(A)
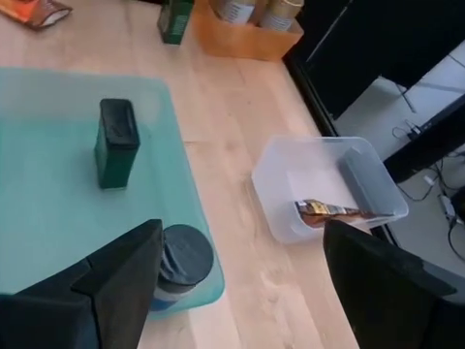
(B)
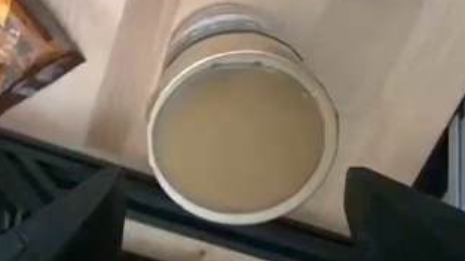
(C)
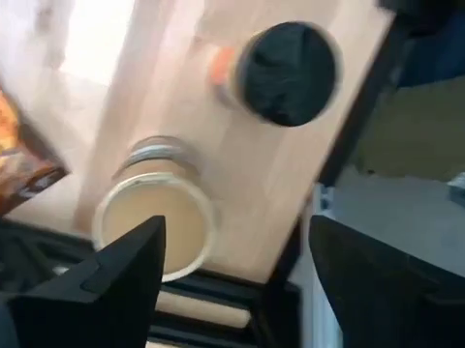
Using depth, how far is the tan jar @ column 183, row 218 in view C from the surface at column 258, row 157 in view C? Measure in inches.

~5 inches

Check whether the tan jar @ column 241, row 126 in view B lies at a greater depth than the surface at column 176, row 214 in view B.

no

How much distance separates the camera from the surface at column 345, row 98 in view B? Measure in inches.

~10 inches

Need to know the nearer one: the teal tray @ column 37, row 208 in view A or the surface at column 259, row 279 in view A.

the teal tray @ column 37, row 208 in view A

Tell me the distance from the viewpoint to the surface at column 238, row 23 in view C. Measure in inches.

~9 inches

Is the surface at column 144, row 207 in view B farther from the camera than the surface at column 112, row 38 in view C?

yes

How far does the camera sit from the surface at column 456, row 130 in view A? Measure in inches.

~54 inches

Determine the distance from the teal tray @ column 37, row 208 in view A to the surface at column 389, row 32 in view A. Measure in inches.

~70 inches

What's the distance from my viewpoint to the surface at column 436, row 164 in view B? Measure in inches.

~11 inches

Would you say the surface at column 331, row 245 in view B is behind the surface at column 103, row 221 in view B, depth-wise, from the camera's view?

yes

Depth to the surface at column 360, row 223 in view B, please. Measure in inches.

~4 inches

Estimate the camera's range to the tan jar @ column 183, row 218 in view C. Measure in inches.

~6 inches

